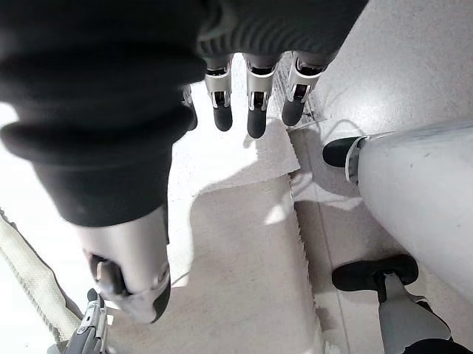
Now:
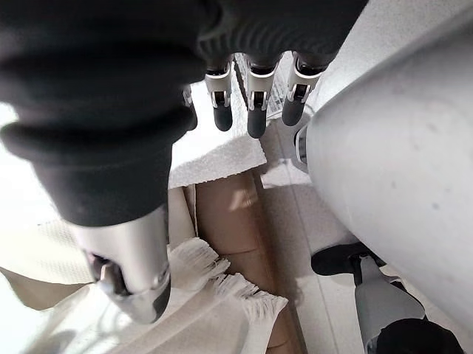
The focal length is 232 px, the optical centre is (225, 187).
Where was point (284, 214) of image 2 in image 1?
[306, 226]
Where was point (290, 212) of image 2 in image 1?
[313, 224]
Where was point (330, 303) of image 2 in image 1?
[349, 320]
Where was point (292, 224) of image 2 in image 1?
[314, 236]
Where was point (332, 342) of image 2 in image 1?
out of view
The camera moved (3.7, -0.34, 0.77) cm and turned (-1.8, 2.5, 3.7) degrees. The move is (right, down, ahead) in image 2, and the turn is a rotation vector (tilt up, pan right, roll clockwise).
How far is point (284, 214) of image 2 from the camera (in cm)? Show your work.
Same point in image 1: (306, 226)
Lens distortion: small
Corrected for the turn = (306, 226) rotated by (1.8, -2.5, -3.7) degrees = (297, 213)
Shift in x = 297 - 284 = 13 px
Pixels from centre = 297 - 225 = 72 px
Depth = (focal length * move right - pixels from centre * move ahead) / shift = (232 * 3.7 - 72 * 0.77) / 13 = (858.4 - 55.44) / 13 = 802.96 / 13 = 61.8 cm
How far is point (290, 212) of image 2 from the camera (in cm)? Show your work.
Same point in image 1: (313, 224)
Lens distortion: small
Corrected for the turn = (313, 224) rotated by (1.8, -2.5, -3.7) degrees = (303, 211)
Shift in x = 303 - 290 = 13 px
Pixels from centre = 303 - 225 = 78 px
Depth = (focal length * move right - pixels from centre * move ahead) / shift = (232 * 3.7 - 78 * 0.77) / 13 = (858.4 - 60.06) / 13 = 798.34 / 13 = 61.4 cm
